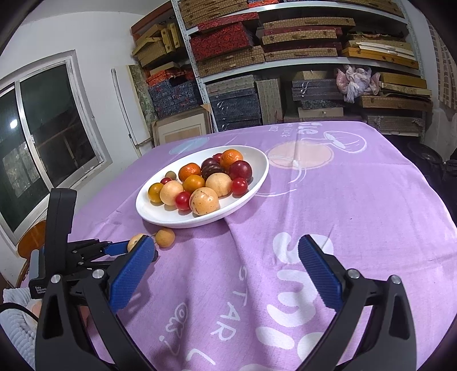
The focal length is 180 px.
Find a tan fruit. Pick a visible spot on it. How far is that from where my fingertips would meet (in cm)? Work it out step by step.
Where the fingertips would meet: at (227, 236), depth ≈ 12.9 cm
Tan fruit: at (165, 237), depth ≈ 22.2 cm
Forward = object depth - fingertip depth = 22.2 - 12.9 = 9.3 cm
Right of the fingertips ≈ -8.2 cm
Down from the fingertips ≈ 3.1 cm
Distance = √(forward² + right² + down²) = √(9.3² + (-8.2)² + 3.1²) = 12.8 cm
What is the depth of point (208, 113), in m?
1.302
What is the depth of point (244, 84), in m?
1.163
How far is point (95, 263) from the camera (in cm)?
13.8
